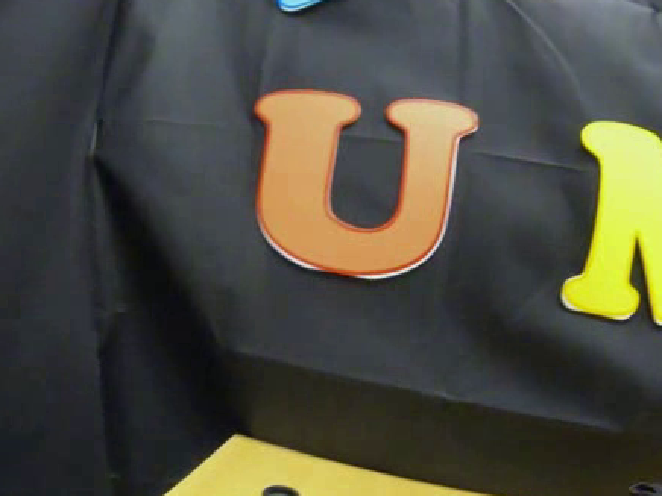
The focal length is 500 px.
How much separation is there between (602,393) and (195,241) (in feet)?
2.158

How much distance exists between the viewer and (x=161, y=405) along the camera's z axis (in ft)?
2.515

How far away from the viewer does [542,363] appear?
0.611 meters

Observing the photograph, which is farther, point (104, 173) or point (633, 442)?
point (104, 173)

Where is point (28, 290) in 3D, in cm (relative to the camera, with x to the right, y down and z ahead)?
(-46.5, 5.6, 64.5)

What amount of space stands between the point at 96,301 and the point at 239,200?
1.029ft

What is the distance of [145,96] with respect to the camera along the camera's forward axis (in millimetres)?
745

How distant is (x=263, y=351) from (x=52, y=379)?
0.365 metres

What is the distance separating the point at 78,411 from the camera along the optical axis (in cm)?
71.6

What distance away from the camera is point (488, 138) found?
2.137 ft

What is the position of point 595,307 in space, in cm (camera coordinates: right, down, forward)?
(36.9, 7.3, 59.9)

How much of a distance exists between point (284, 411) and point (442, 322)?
0.295 metres

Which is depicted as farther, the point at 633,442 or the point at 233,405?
the point at 233,405

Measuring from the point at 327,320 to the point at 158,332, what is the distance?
0.297 metres

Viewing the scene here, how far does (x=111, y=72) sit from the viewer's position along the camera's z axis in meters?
0.750

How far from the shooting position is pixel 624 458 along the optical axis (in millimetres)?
571

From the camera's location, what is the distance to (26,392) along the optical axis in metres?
0.635

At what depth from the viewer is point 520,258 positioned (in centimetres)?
63.2

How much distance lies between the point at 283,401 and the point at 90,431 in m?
0.372

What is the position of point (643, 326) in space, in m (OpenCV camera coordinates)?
(0.445, 0.098, 0.579)
